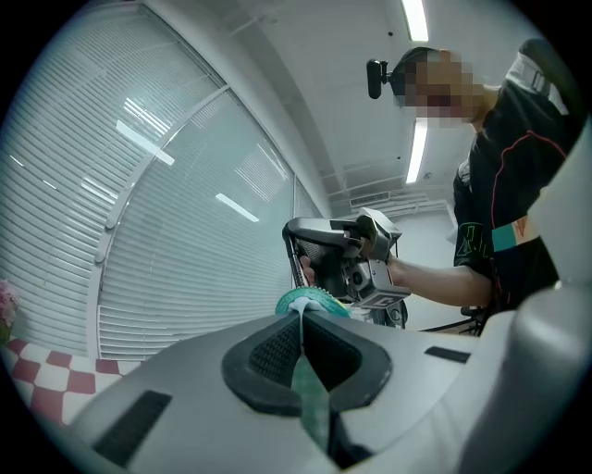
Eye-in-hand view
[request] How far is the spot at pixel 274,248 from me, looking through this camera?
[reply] Approx. 38.3 inches.
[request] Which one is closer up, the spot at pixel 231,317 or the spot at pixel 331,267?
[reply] The spot at pixel 331,267.
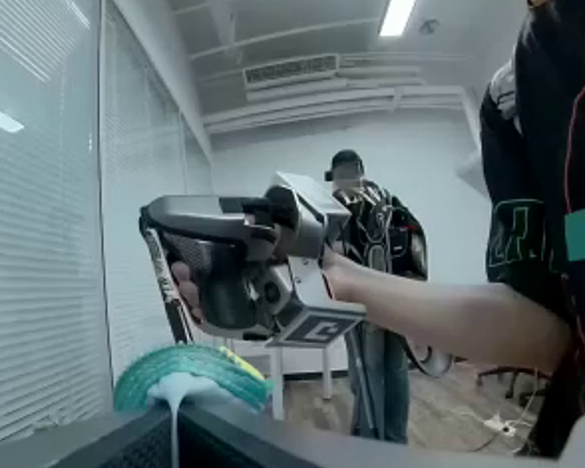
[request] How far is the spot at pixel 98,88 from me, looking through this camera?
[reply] Approx. 31.5 inches.
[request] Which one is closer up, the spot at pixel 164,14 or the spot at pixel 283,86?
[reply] The spot at pixel 164,14.
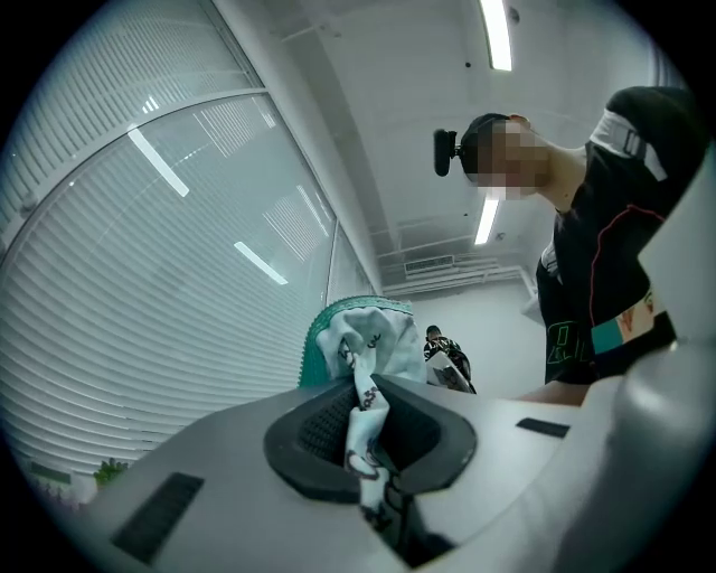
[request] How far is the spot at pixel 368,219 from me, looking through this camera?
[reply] Approx. 101.2 inches.
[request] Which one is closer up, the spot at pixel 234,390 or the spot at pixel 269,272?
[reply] The spot at pixel 234,390.
